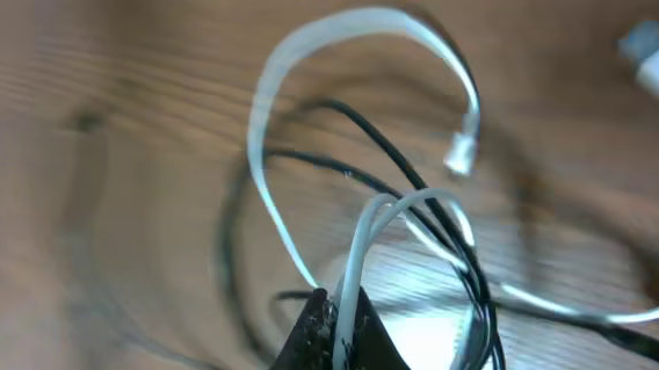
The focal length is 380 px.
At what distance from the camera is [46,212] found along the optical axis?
17.31 inches

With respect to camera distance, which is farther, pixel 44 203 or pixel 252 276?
pixel 44 203

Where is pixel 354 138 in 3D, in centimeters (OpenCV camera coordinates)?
(1.4, -2.7, 21.7)

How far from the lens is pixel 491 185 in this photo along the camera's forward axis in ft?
0.59

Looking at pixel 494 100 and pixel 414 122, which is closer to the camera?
pixel 494 100

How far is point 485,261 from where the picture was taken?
0.18 m

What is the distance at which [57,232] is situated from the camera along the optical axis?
431mm

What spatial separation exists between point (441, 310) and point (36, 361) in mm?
571

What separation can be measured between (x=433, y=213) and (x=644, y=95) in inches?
3.91

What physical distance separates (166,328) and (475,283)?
0.27m

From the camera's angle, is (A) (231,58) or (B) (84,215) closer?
(A) (231,58)

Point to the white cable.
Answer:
(255, 135)

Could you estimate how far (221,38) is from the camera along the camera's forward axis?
0.27 m

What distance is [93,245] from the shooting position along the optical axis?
0.39m

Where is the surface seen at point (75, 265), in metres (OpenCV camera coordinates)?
(-0.283, 0.089, 0.414)

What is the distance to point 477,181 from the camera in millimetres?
183

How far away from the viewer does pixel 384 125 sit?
0.677ft

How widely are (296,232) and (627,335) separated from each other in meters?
0.17
